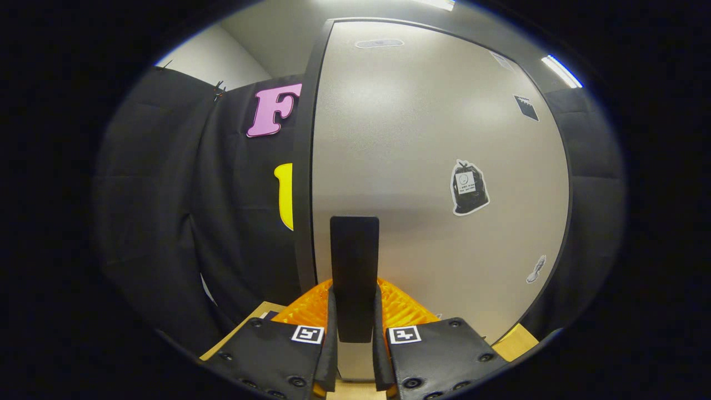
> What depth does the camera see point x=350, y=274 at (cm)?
11.9
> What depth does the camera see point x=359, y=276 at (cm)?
11.8
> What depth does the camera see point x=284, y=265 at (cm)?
78.4
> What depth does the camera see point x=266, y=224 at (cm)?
76.7
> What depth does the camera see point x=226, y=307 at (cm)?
72.9
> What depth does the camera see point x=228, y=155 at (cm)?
74.4
